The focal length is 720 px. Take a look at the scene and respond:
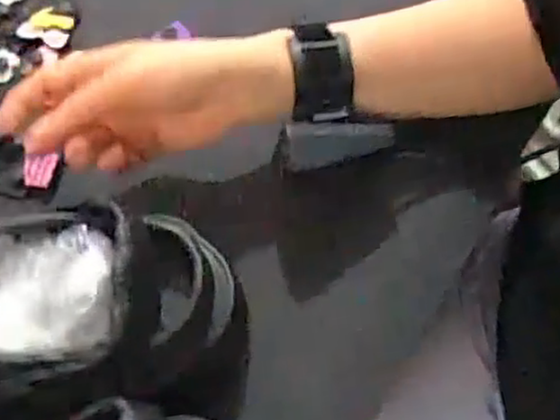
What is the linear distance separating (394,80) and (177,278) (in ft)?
0.568

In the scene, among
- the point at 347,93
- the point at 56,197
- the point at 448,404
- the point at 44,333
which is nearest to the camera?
the point at 44,333

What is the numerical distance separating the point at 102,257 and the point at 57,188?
155 millimetres

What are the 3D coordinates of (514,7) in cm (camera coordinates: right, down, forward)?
(15.0, -13.0, 44.1)

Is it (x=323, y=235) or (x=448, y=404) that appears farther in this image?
(x=448, y=404)

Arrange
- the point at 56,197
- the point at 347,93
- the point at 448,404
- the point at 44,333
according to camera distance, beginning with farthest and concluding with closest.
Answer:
the point at 448,404, the point at 56,197, the point at 347,93, the point at 44,333

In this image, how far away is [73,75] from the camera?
0.415m

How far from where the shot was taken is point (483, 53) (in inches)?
17.63

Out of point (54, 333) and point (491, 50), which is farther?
point (491, 50)

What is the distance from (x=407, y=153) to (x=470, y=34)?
0.087 m

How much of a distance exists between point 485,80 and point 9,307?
30.2 centimetres

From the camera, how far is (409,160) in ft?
1.462

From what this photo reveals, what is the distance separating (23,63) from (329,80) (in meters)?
0.250

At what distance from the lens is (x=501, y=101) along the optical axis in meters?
0.454

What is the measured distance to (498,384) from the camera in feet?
1.805

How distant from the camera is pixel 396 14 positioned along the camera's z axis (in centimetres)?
43.5

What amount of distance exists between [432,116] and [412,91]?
0.021m

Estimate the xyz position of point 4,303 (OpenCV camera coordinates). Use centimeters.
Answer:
(-12.5, 4.2, 35.2)

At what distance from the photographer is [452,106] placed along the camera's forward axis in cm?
44.7

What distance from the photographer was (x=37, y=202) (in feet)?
1.617

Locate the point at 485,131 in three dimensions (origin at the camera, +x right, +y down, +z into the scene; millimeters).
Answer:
(134, -51, 456)

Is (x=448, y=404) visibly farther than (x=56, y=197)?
Yes

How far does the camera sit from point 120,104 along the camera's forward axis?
0.408 m
